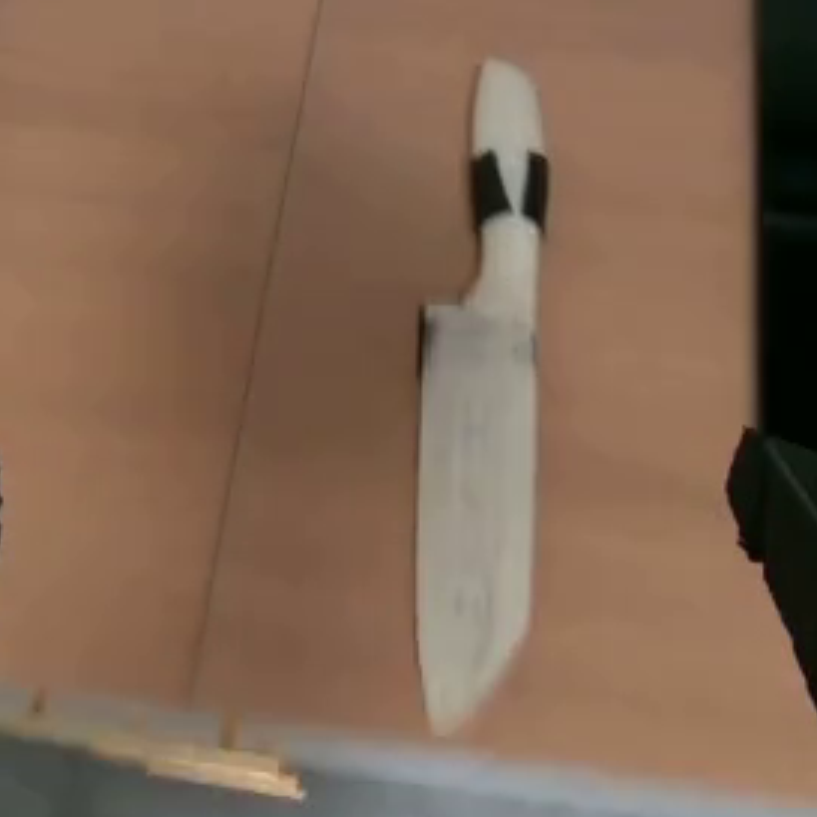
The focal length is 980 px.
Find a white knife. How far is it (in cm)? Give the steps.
Position in the image: (477, 333)
Edges: (423, 394), (533, 399)
Apparent size = √((533 − 423)² + (399 − 394)²) = 110 px
Real size ≈ 4.4 cm
Distance = focal length × real size ÷ apparent size = 980 × 4.4 ÷ 110 = 39.2 cm
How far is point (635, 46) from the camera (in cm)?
47.9
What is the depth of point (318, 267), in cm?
43.5
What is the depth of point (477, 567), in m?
0.374
